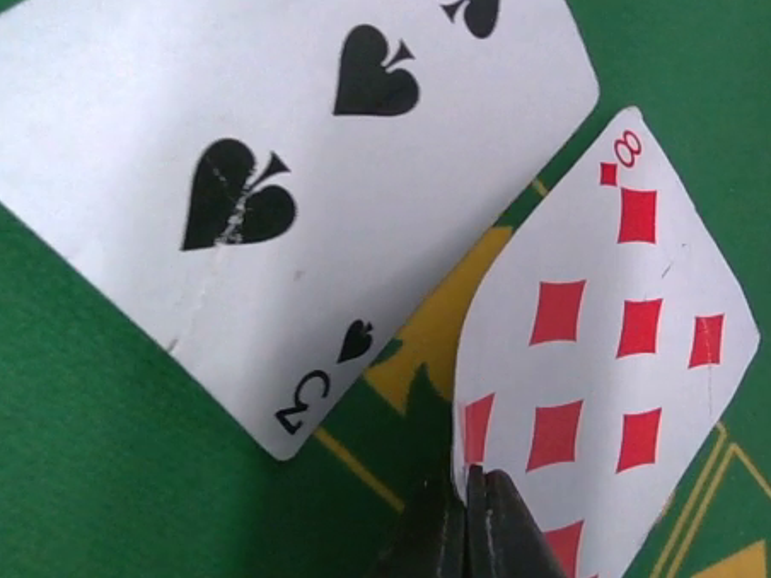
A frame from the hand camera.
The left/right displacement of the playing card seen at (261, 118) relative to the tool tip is 1 inch to the left.
